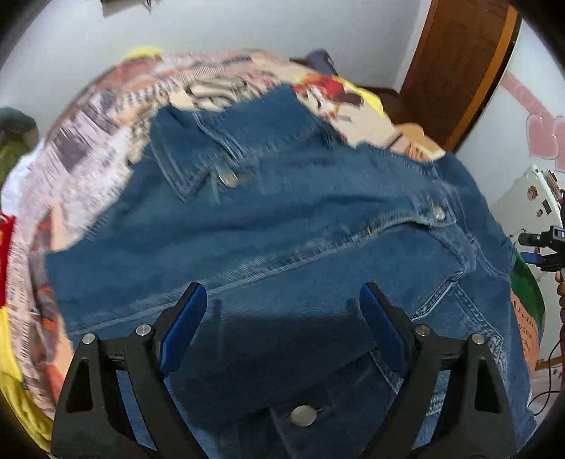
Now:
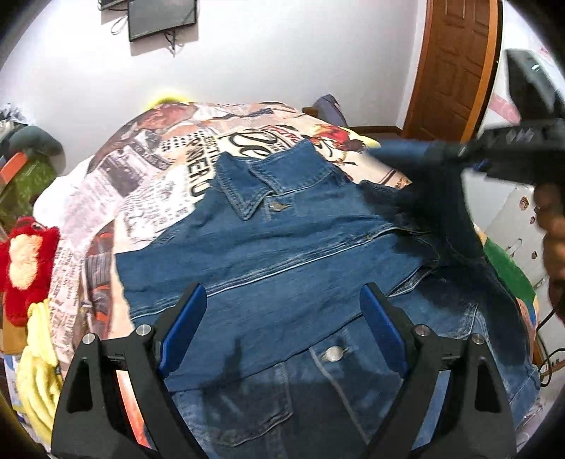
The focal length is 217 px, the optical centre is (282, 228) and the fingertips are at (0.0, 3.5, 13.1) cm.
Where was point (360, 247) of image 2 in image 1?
[357, 247]
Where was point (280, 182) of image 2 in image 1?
[240, 141]
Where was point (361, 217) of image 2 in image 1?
[360, 198]
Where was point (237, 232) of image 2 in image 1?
[171, 220]
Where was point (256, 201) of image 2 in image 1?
[200, 171]
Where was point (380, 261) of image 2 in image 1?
[385, 268]
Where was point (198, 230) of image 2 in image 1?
[128, 218]
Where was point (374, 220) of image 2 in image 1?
[379, 202]
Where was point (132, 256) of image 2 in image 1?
[58, 256]
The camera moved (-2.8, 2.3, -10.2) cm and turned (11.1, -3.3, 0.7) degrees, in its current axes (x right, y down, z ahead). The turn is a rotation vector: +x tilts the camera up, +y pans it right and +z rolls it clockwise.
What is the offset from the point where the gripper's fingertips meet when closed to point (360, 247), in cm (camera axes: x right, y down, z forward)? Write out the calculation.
Same point in image 1: (357, 247)
Lens distortion: small
Without the rotation = (357, 247) rotated by (-11.1, 3.3, -0.7) degrees = (375, 291)
Disparity in y = 291 − 247 = 44 px
Pixels from centre = 291 − 228 = 63 px
Depth = (focal length × move down − pixels from centre × move ahead) / disparity = (217 × 2.3 − 63 × (-10.2)) / 44 = (499.1 − (-642.6)) / 44 = 1141.7 / 44 = 25.9 cm
Right of the camera ≈ 9.7 cm
Down from the camera ≈ 2.4 cm
Offset = (right, down, depth) − fingertips = (9.7, 2.4, 25.9) − (0.0, 3.5, 13.1) = (9.7, -1.1, 12.8) cm
Is that point where the fingertips would close? no
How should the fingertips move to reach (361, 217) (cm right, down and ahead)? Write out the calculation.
Same point in image 1: (360, 198)
Lens distortion: small
Without the rotation = (360, 198) rotated by (-11.1, 3.3, -0.7) degrees = (374, 239)
Disparity in y = 239 − 217 = 22 px
Pixels from centre = 239 − 228 = 11 px
Depth = (focal length × move down − pixels from centre × move ahead) / disparity = (217 × 2.3 − 11 × (-10.2)) / 22 = (499.1 − (-112.2)) / 22 = 611.3 / 22 = 27.8 cm
Right of the camera ≈ 10.6 cm
Down from the camera ≈ -1.4 cm
Offset = (right, down, depth) − fingertips = (10.6, -1.4, 27.8) − (0.0, 3.5, 13.1) = (10.6, -4.9, 14.7) cm
Is that point where the fingertips would close? no
